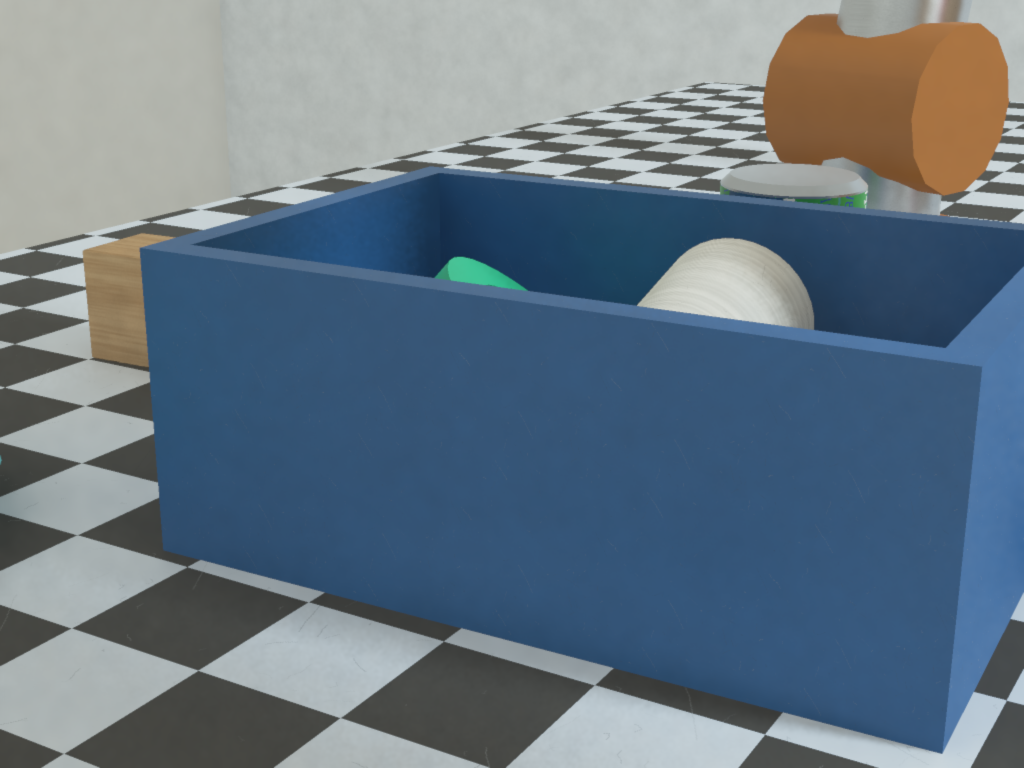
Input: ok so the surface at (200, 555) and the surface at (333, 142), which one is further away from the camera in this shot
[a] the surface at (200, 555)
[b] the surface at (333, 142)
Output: b
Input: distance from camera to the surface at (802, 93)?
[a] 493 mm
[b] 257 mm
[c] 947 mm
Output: c
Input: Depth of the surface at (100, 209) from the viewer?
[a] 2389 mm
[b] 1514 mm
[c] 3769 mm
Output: c
